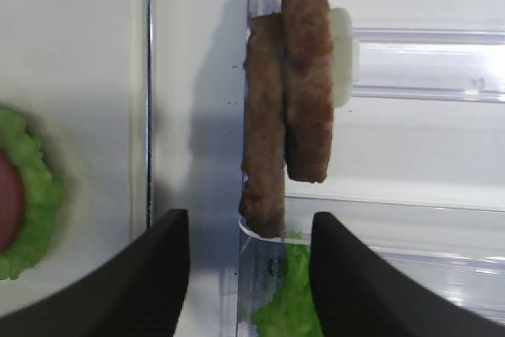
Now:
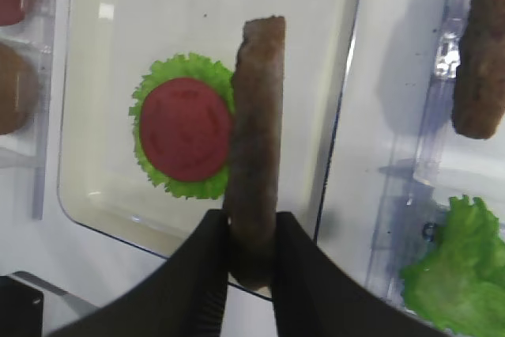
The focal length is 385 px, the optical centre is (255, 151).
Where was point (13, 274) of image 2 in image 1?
out of view
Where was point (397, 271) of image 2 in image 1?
[249, 316]
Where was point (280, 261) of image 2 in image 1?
on the gripper
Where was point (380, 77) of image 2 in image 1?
[198, 99]
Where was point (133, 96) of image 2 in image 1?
out of view
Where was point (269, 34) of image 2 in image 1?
moved
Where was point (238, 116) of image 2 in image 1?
moved
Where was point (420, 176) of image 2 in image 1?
hidden
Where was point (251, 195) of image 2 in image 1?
moved
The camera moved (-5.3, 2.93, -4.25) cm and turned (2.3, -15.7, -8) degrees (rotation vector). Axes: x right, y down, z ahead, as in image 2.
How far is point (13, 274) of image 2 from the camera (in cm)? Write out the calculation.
Same point in image 1: out of view, so can't triangulate
Depth by eye ~ 46.3 cm
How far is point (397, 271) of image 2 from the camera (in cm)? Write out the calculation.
Same point in image 1: (249, 316)
Lens distortion: small
With the camera's turn undone = (249, 316) rotated by (-2.3, 15.7, 8) degrees = (332, 344)
Disparity in y = 344 - 271 = 73 px
Pixels from centre = 344 - 151 = 193 px
Depth = (focal length * move down - pixels from centre * move ahead) / disparity = (385 * 2.93 - 193 * (-4.25)) / 73 = (1128.05 - (-820.25)) / 73 = 1948.3 / 73 = 26.7 cm
